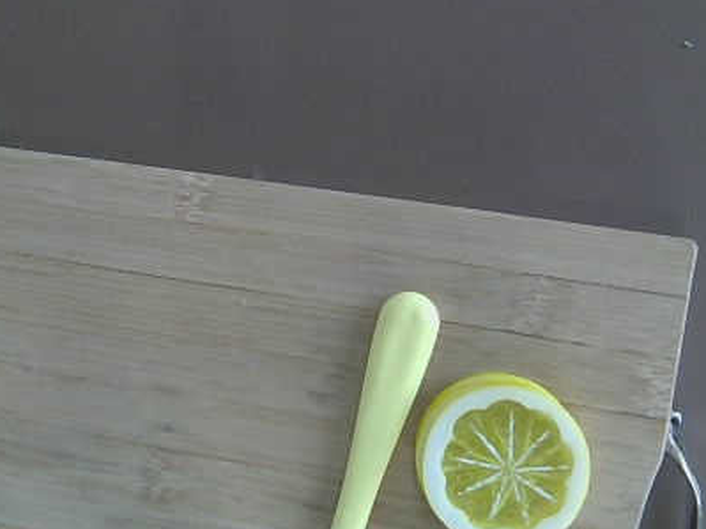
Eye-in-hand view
Q1. What's the camera depth reading for the point at (342, 351)? Use centimeters.
A1. Around 31.3cm

Q2. Estimate how far from the lens the point at (105, 398) is. Use centimeters.
A2. Around 32.9cm

Q3. How far is the point at (512, 337) from where the picture was taken? Use centimeters.
A3. Around 30.3cm

Q4. How far away from the viewer does the point at (445, 517) sit? Use centimeters.
A4. Around 29.6cm

Q5. The point at (135, 400) — depth? Use centimeters.
A5. Around 32.7cm

Q6. How long would a straight line from the point at (105, 398) to the point at (512, 337) be? Use centimeters.
A6. Around 16.3cm

Q7. how far is the point at (140, 176) from the point at (135, 400) in real life
Use centimeters.
A7. Around 9.0cm

Q8. How far does the point at (342, 351) sit from the point at (445, 517)? Use centimeters.
A8. Around 7.1cm

